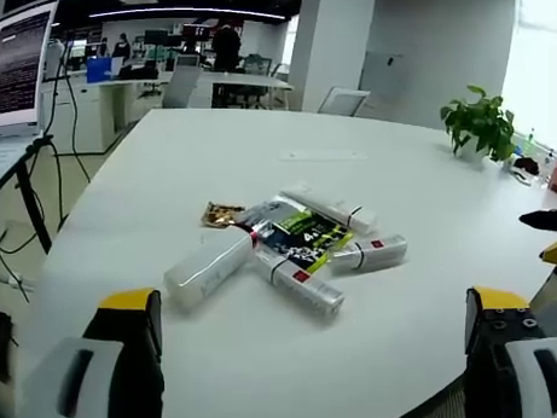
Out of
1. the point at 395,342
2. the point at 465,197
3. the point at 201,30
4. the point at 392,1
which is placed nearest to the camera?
the point at 395,342

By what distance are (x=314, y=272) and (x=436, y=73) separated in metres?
3.149

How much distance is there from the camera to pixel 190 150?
635 millimetres

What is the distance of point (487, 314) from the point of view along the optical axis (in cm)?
7.1

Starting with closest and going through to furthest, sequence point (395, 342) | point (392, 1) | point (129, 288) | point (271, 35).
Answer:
point (395, 342), point (129, 288), point (392, 1), point (271, 35)

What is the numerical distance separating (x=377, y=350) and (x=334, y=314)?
67mm

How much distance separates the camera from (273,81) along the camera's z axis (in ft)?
8.844

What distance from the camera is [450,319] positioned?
0.830 ft

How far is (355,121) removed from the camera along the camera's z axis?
1.190m

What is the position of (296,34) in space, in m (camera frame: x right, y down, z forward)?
(0.169, -2.274, 2.784)

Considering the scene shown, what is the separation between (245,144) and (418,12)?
135.29 inches

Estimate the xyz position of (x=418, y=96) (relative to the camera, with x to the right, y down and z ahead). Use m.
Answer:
(1.744, -1.401, 2.629)

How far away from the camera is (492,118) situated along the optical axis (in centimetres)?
72.8

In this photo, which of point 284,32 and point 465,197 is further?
point 284,32

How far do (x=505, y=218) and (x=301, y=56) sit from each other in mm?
2947

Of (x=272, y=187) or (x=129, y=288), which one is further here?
(x=272, y=187)

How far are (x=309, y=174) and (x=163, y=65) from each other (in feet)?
18.136

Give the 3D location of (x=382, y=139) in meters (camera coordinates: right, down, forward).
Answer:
(0.422, -0.280, 0.952)

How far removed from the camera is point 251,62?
3.505 m

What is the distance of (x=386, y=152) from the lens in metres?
0.799

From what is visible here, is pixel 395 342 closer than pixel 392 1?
Yes

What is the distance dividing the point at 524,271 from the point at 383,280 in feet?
1.058

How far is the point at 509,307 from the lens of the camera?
0.069 m
